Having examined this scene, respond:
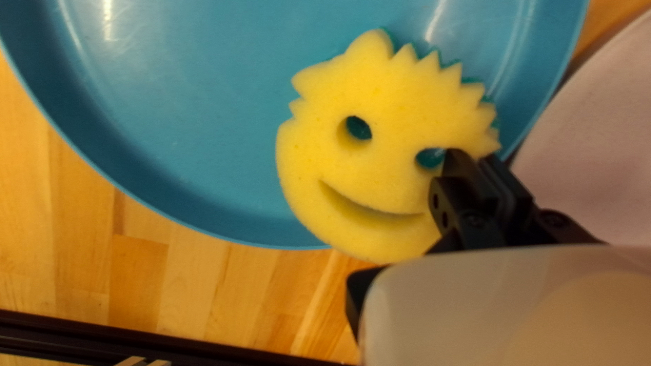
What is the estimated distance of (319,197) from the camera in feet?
0.56

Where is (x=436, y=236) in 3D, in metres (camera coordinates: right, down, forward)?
(0.053, 0.025, 0.166)

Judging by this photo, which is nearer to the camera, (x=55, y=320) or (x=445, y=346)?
(x=445, y=346)

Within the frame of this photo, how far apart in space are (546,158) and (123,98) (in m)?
0.24

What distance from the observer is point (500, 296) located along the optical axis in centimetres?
6.9

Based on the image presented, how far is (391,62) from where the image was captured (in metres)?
0.14

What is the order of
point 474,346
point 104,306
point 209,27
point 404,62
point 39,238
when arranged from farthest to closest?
point 104,306
point 39,238
point 209,27
point 404,62
point 474,346

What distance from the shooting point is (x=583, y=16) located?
0.510 ft

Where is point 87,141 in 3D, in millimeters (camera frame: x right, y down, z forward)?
(-116, -20, 179)

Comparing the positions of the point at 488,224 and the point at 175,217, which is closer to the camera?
the point at 488,224

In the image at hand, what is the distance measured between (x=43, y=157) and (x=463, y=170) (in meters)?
0.22

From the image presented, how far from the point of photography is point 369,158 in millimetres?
158

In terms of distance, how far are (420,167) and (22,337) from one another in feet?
0.96

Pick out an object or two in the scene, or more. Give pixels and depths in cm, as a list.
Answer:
- sponge (379, 156): 15.6 cm
- blue plate (203, 122): 19.4 cm

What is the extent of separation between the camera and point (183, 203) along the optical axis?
0.20 metres

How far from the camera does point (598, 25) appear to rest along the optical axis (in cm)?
18.2

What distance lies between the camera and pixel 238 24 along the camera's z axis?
17.1cm

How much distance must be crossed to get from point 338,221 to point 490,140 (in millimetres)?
75
